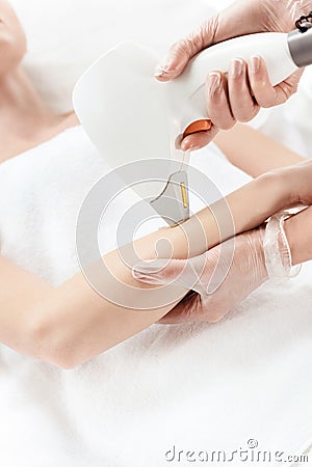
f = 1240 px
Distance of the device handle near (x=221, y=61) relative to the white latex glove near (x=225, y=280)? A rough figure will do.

roughly 8 in

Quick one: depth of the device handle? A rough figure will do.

Around 43 in.

